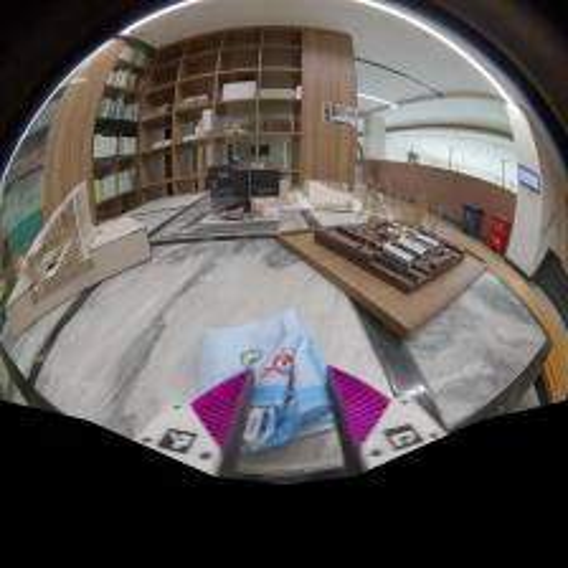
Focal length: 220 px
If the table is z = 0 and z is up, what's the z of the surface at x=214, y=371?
18 mm.

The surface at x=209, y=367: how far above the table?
18 mm.

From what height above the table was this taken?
207 mm.

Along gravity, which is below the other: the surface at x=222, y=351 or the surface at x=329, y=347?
The surface at x=329, y=347.

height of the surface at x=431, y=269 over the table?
28 mm.

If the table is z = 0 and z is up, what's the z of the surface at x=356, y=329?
0 mm.

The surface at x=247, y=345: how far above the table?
23 mm.

